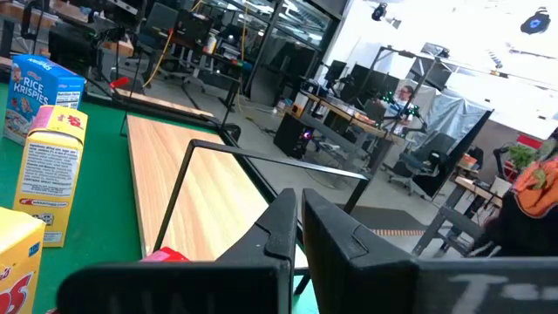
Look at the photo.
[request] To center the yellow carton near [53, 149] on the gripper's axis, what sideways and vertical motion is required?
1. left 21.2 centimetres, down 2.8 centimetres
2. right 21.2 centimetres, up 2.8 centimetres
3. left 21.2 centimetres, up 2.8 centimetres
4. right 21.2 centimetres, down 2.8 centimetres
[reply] 1.
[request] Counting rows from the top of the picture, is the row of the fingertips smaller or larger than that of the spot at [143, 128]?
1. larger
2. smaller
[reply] 1.
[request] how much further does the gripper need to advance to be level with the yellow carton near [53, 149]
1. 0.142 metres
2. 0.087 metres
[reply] 1.
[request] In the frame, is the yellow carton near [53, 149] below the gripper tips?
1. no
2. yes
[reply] 1.
